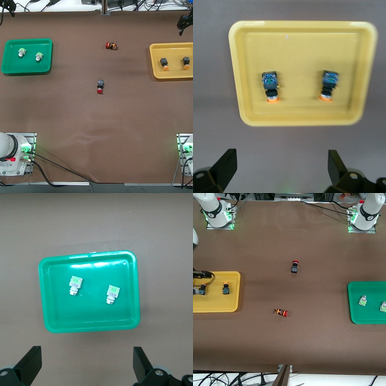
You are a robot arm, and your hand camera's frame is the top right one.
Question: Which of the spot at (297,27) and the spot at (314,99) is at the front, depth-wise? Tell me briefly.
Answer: It's the spot at (297,27).

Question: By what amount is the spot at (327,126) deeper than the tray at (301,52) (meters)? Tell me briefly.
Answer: Roughly 0.079m.

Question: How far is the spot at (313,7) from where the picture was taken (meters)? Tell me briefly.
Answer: Roughly 0.350m from the viewpoint.

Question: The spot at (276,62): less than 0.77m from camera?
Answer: Yes.

